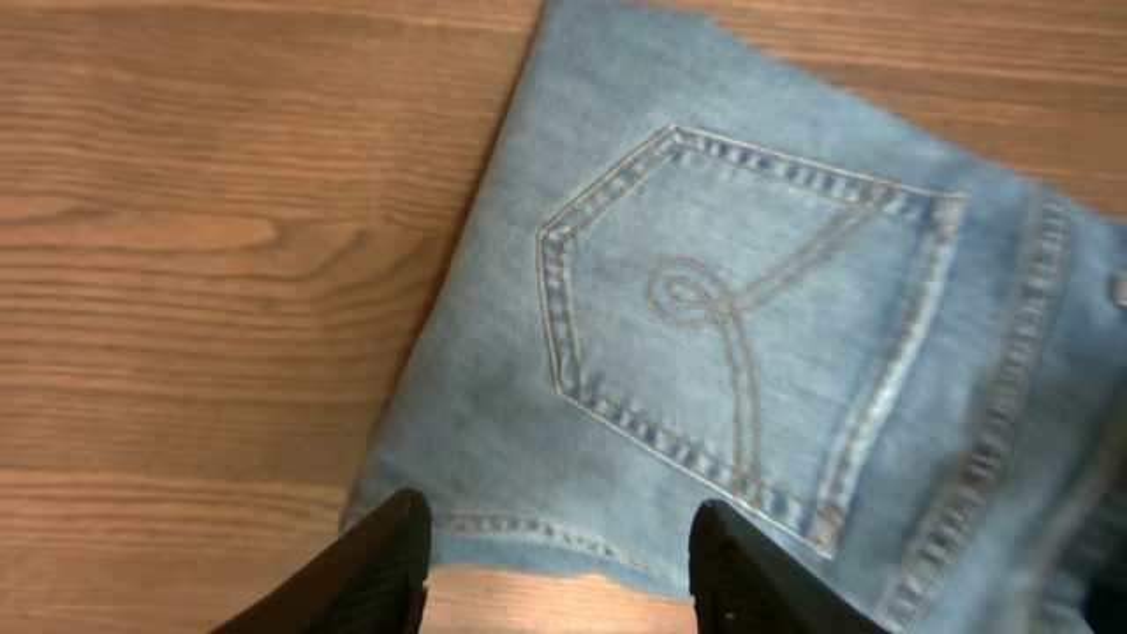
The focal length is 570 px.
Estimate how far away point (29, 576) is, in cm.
26.8
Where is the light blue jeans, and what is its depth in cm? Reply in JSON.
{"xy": [780, 316], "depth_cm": 26.6}
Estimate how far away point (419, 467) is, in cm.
26.7
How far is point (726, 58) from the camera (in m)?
0.25
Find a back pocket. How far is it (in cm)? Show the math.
Pixel: (745, 263)
Opposite edges: (543, 228), (901, 379)
Apparent span = √((901 − 543)² + (379 − 228)²) = 389 px
Actual span ≈ 18.5 cm
Depth = focal length × actual span / apparent span = 570 × 18.5 / 389 = 27.1 cm
